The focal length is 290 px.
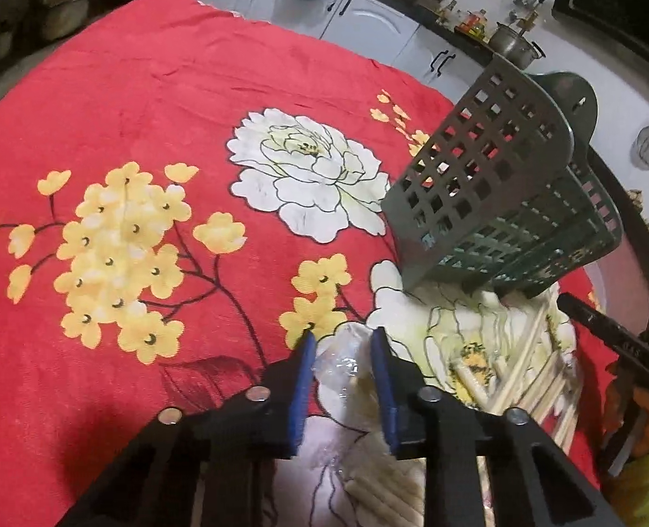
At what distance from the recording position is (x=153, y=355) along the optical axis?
0.087m

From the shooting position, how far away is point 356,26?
1.089 m

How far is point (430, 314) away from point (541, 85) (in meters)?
0.157

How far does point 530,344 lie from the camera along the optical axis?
181 mm

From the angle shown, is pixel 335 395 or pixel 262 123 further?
pixel 262 123

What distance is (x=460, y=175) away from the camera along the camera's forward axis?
12.9cm

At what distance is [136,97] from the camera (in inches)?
5.48

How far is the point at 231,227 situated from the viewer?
0.128m

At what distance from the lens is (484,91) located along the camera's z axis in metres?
0.112

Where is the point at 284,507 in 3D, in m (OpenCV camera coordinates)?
(-0.015, 0.084, 0.074)

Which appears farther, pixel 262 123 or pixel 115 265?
pixel 262 123

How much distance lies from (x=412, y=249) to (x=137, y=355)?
0.142 m

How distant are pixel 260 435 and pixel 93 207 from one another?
0.387 ft

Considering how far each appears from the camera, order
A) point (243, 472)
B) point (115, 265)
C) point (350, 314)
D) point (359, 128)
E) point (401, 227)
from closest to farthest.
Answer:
point (243, 472)
point (115, 265)
point (350, 314)
point (401, 227)
point (359, 128)

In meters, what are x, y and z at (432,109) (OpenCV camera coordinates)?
(0.153, -0.223, 0.356)

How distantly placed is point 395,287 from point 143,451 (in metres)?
0.134

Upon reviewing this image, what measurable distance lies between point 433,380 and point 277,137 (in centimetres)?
16.6

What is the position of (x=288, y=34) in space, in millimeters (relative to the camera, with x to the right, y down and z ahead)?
(-57, -338, 326)

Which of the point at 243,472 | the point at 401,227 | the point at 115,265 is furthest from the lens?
the point at 401,227

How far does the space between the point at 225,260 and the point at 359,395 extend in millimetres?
80

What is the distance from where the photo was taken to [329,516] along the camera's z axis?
76 mm

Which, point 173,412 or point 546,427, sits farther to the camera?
point 546,427

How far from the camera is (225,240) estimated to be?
12.4 centimetres
